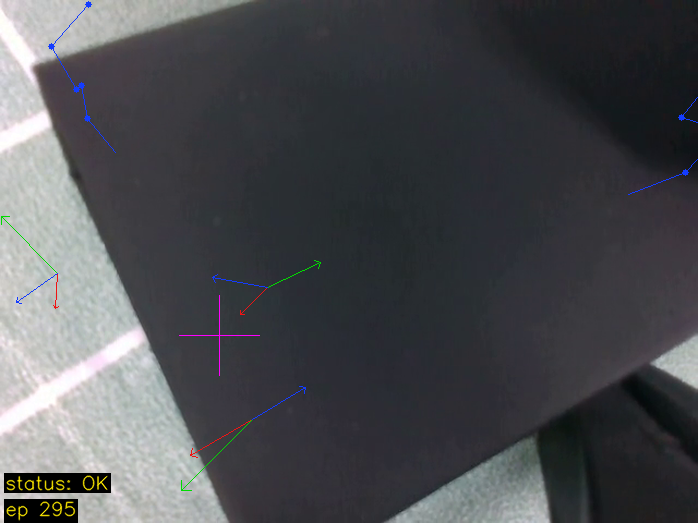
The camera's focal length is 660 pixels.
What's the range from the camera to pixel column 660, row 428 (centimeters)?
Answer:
8.7 cm
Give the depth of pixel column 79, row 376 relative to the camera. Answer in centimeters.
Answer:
10.3 cm
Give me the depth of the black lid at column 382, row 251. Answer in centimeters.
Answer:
8.9 cm
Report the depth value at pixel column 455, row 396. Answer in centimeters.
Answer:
8.6 cm
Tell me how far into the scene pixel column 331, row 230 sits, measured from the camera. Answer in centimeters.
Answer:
8.8 cm
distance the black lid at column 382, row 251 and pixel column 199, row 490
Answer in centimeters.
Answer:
4.8 cm
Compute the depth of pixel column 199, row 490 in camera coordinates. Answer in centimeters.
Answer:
10.2 cm
